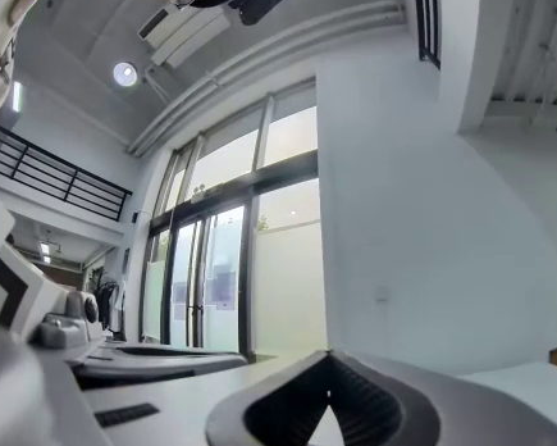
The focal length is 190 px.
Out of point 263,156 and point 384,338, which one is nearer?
point 384,338

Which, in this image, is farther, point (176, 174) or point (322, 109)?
point (176, 174)

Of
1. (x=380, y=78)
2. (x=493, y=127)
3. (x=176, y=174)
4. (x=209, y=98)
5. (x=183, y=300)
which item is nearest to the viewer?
(x=493, y=127)

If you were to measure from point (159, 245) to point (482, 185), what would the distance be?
13.390ft

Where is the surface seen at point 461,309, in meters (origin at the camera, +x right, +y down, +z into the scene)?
(0.971, 0.456, 0.673)

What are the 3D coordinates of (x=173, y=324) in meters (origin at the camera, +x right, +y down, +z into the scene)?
(-1.440, 1.258, 2.305)

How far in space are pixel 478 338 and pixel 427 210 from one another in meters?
0.838

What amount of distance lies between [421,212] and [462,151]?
2.015ft

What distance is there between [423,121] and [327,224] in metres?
1.180

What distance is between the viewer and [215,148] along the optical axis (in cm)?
328.3

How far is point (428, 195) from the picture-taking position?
1007mm

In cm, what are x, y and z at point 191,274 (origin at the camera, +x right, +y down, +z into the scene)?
(-108.6, 60.2, 233.6)

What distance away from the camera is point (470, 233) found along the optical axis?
78.1 cm

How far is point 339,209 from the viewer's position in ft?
4.281

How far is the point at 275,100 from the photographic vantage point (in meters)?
3.007

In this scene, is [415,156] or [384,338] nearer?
[384,338]

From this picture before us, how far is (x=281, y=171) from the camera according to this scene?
207.5cm

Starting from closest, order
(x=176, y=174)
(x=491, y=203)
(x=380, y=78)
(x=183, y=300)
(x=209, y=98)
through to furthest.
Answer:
(x=491, y=203), (x=380, y=78), (x=183, y=300), (x=209, y=98), (x=176, y=174)

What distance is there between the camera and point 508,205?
67.8 centimetres

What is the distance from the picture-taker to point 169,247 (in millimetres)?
2774

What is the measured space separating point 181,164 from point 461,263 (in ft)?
14.748

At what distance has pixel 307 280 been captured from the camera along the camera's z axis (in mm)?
1563

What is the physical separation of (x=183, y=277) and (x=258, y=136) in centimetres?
204.6
